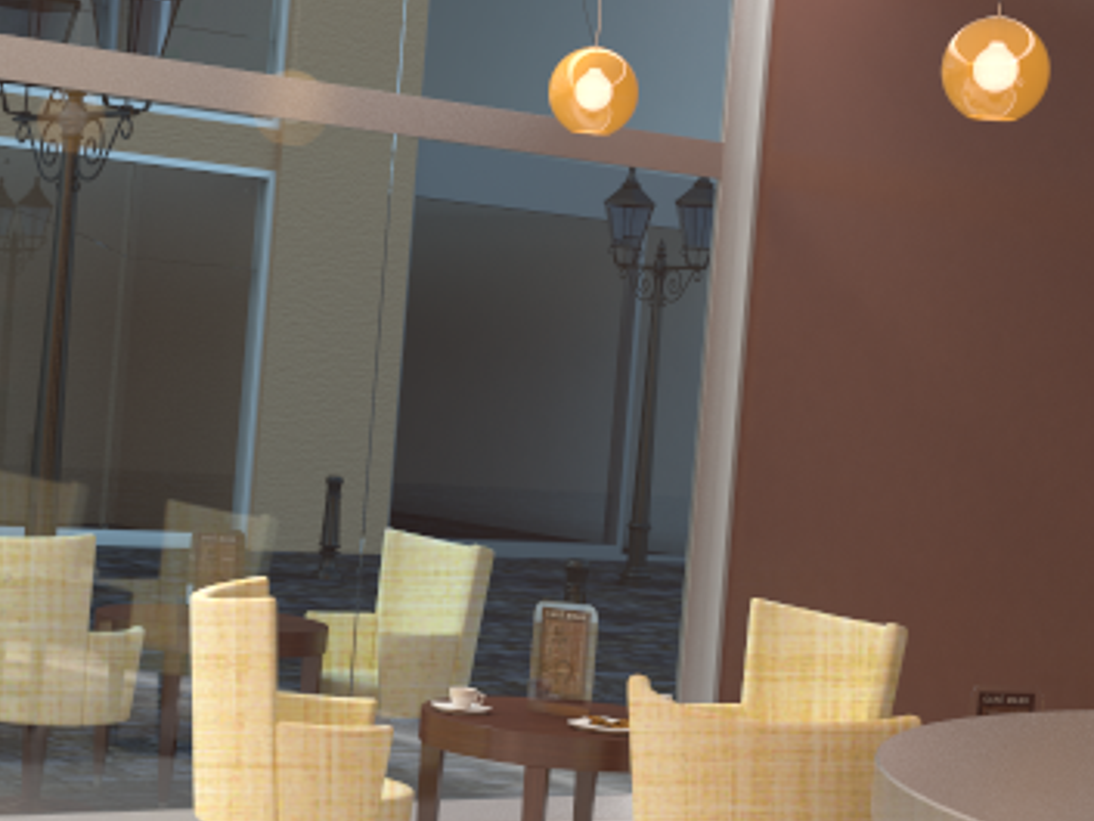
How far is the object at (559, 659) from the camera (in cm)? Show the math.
Endpoints: (568, 601), (560, 703)
Actual size ≈ 30.4 cm
Apparent size = sqrt((568 - 560)^2 + (703 - 601)^2) = 102 px
Focal length ≈ 2750 px
Distance = focal length * actual size / apparent size = 2750 * 30.4 / 102 = 819.6 cm
